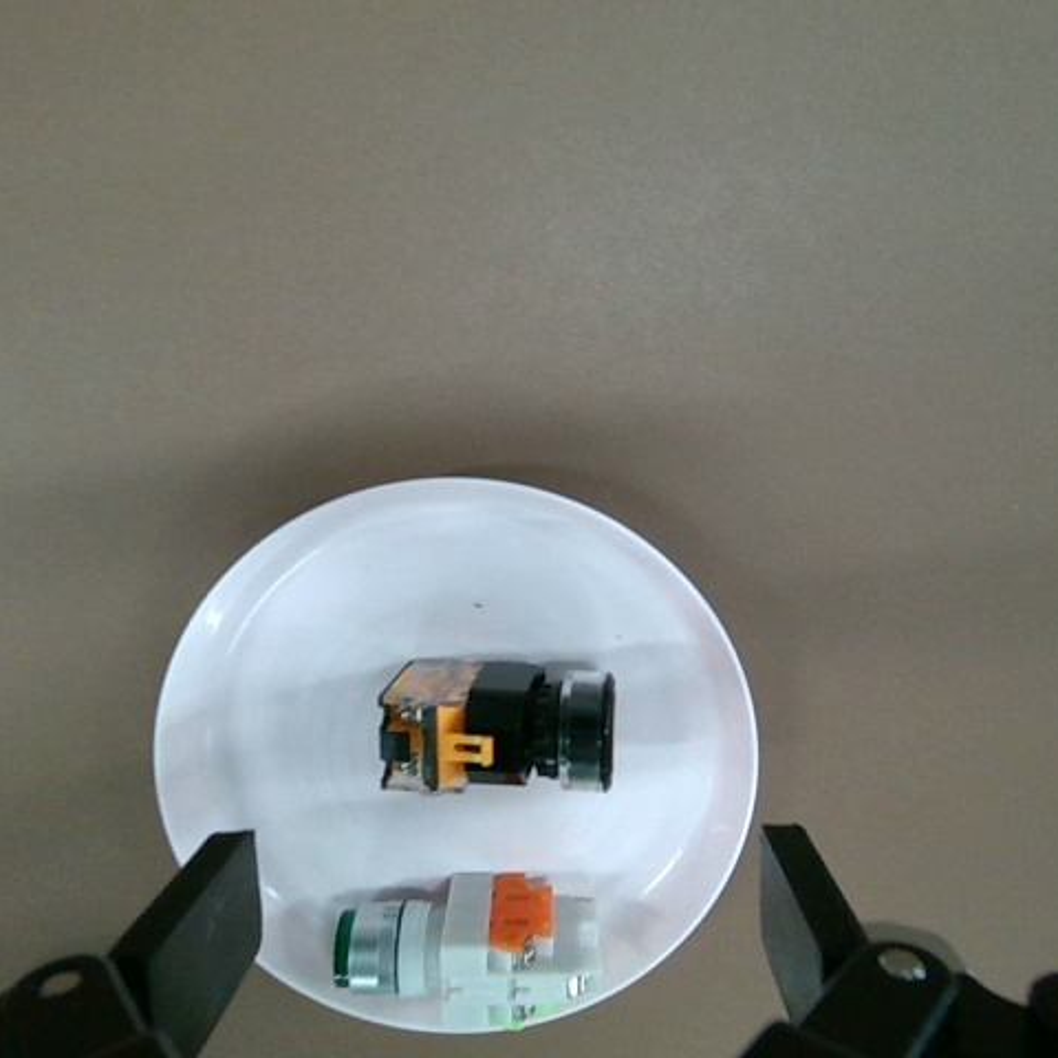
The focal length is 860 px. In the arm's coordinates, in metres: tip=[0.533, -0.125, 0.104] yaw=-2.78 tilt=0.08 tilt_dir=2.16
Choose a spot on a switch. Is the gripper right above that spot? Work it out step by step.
Switch: at (494, 728)
Where the gripper would land: (518, 684)
Offset right in the image ~ -0.007 m
Offset up in the image ~ -0.009 m
Image right, in the arm's axes = (cos(yaw), sin(yaw)) = (cos(-2.78), sin(-2.78)) = (-0.935, -0.354)
Image up, in the arm's axes = (-sin(yaw), cos(yaw)) = (0.354, -0.935)
Move = offset right * image right + offset up * image up = -0.007 * (-0.935, -0.354) + (-0.009) * (0.354, -0.935) = (0.003, 0.011) m
Target = tip + move = (0.533, -0.125) + (0.003, 0.011) = (0.536, -0.114) m
Distance to move = sqrt(0.003**2 + 0.011**2) = 0.011 m
Lined up (within 0.02 m)? 0.011 < 0.02, so yes
